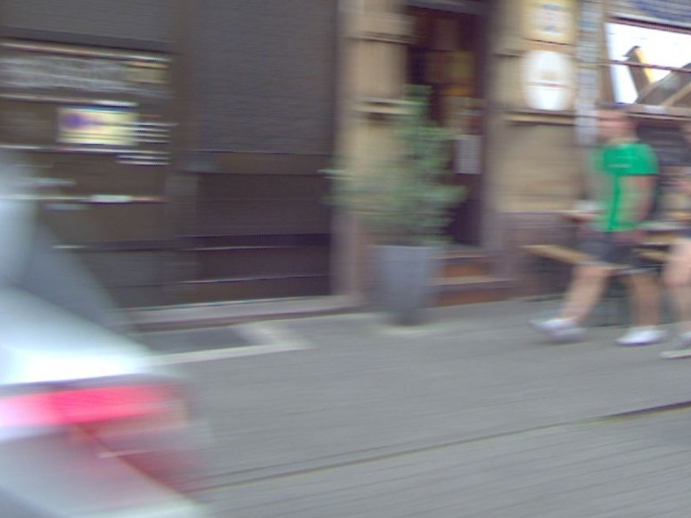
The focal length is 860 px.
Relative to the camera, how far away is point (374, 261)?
6.55m

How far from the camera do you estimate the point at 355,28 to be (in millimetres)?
6919

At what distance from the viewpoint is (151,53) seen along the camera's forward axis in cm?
655

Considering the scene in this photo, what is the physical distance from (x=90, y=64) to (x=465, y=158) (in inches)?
136

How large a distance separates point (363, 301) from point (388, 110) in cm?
150

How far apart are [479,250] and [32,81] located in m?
3.74

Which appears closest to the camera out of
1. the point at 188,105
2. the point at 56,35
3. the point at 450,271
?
the point at 56,35

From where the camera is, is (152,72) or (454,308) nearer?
(152,72)

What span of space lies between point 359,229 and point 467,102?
1.99m

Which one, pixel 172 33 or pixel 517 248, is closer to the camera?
pixel 172 33

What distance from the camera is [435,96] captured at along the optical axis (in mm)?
8658

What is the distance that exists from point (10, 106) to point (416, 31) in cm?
415

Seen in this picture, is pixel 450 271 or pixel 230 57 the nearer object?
pixel 230 57

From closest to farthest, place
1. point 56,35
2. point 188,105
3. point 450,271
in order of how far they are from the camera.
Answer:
point 56,35 < point 188,105 < point 450,271

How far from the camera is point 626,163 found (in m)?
5.83

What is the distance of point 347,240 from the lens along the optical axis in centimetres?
712

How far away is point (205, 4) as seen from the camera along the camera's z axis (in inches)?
263

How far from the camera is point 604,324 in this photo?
645cm

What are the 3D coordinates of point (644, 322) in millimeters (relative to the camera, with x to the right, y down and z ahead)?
(2194, 472, 6153)

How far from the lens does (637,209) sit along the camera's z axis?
584cm

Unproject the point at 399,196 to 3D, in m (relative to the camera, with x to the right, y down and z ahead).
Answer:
(0.42, -0.44, 6.53)

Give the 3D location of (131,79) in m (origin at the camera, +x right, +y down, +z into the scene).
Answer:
(-1.51, -1.25, 6.53)

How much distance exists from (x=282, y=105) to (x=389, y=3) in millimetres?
1220
